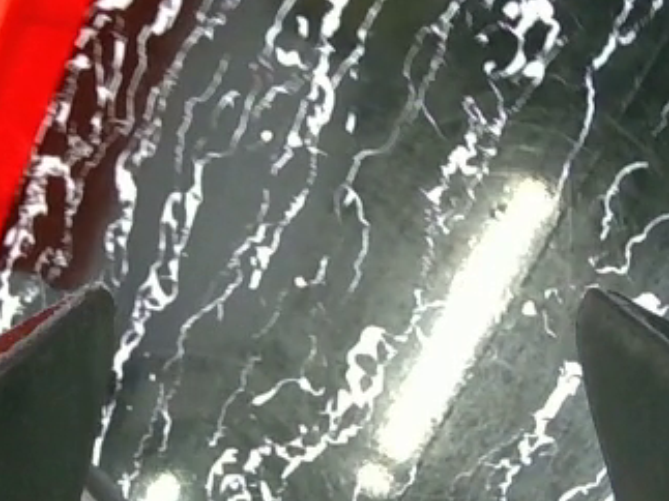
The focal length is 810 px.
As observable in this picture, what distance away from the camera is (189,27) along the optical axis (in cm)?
52.0

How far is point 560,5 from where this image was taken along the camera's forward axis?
388mm

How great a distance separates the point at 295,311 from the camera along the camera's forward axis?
47.3cm

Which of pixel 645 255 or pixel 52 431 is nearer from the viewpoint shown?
pixel 52 431

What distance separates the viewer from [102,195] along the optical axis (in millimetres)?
562

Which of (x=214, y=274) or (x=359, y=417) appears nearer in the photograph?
(x=359, y=417)

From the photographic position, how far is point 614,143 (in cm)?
37.4

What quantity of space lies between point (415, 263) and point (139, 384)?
0.218 m

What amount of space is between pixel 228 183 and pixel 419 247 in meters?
0.137

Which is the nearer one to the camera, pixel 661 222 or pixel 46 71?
pixel 661 222

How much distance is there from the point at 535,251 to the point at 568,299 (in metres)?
0.028

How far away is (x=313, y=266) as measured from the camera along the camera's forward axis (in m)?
0.466

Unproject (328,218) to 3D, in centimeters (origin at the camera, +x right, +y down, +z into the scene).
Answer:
(-0.4, -1.9, 46.1)

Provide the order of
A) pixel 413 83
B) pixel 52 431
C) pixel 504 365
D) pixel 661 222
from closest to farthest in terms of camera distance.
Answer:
pixel 52 431
pixel 661 222
pixel 504 365
pixel 413 83

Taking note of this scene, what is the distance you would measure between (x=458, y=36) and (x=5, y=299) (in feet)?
1.316

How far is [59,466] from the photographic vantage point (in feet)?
0.406

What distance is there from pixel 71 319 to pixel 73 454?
21 millimetres

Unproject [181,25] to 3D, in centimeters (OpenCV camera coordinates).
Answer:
(-10.0, -14.7, 52.5)

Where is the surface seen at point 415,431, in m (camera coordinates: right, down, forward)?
(0.042, 0.094, 0.429)

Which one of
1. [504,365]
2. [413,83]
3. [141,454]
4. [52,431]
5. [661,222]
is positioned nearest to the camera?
[52,431]

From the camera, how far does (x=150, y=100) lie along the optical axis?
1.769ft

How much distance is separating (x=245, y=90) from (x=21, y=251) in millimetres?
234

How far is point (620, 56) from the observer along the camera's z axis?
1.221ft
